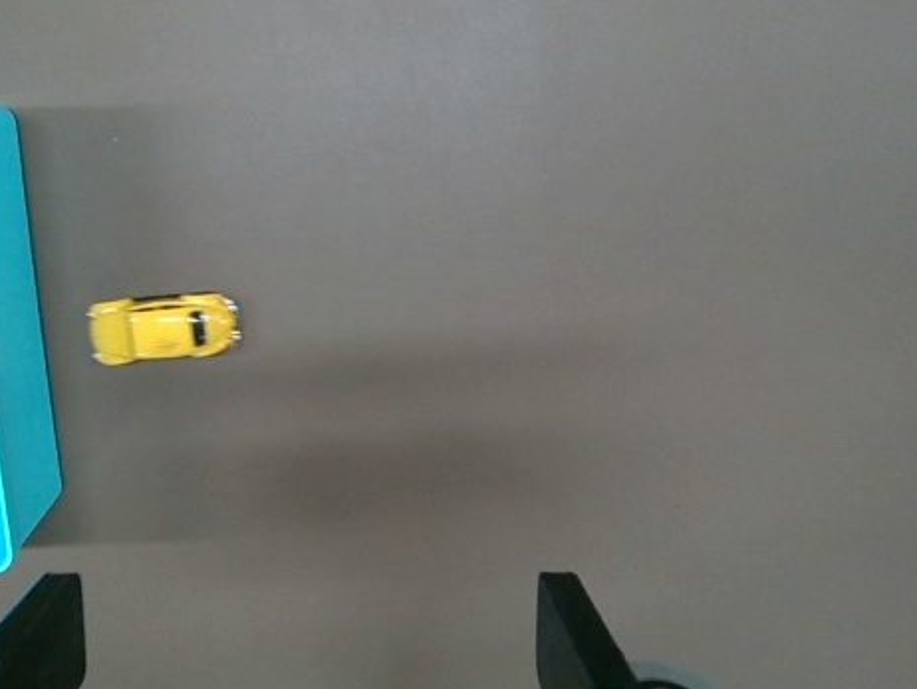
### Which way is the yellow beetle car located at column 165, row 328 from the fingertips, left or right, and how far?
left by 12.9 cm

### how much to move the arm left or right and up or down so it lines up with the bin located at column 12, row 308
left by 23.2 cm, up by 2.0 cm

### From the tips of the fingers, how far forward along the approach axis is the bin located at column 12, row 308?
roughly 37.0 cm

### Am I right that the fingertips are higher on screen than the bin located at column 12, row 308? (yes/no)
no

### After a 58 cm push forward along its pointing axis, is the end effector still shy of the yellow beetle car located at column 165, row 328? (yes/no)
no

